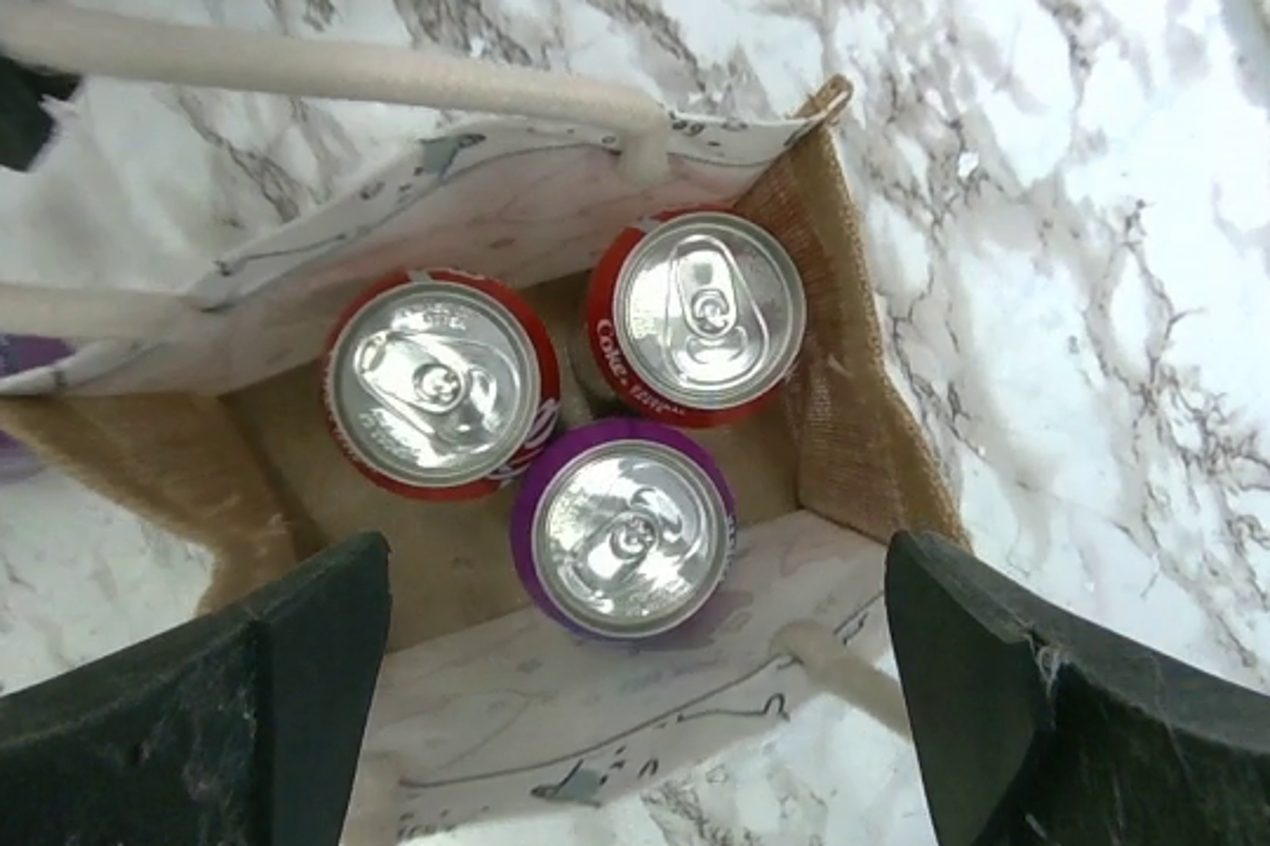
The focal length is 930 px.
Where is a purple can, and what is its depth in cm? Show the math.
Position in the image: (626, 534)
Edge pixels: (588, 429), (657, 636)
Span in pixels = √((657 - 588)² + (636 - 429)²) = 218 px
True span ≈ 6.0 cm
Depth = focal length · true span / span in pixels = 930 · 6.0 / 218 = 25.6 cm
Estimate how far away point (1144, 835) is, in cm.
7.1
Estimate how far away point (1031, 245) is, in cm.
39.6
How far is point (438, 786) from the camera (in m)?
0.23
